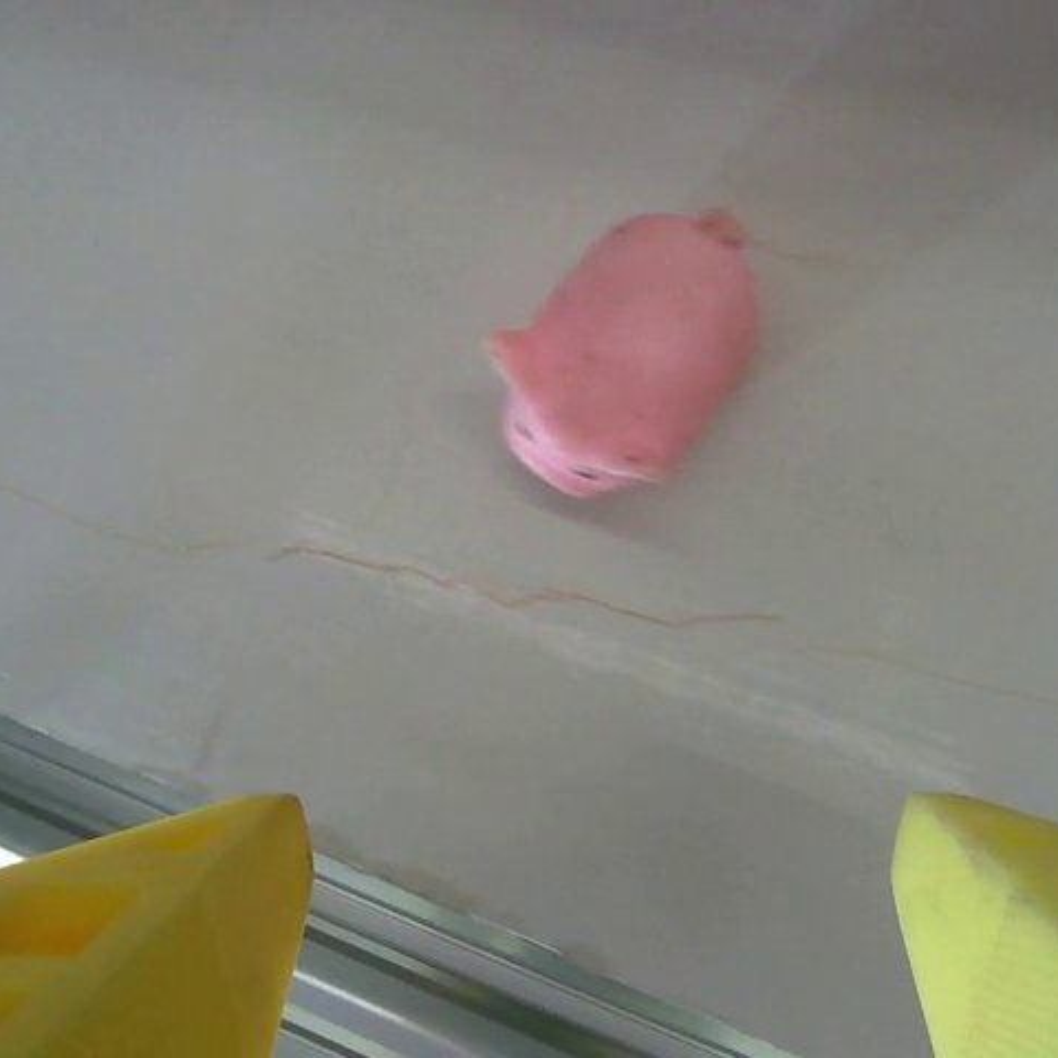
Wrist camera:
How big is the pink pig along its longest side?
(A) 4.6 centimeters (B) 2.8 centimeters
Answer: (A) 4.6 centimeters
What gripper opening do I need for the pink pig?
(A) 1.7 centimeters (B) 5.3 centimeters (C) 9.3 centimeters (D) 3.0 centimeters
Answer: (D) 3.0 centimeters
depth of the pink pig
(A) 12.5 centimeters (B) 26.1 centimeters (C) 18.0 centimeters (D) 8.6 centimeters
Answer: (A) 12.5 centimeters
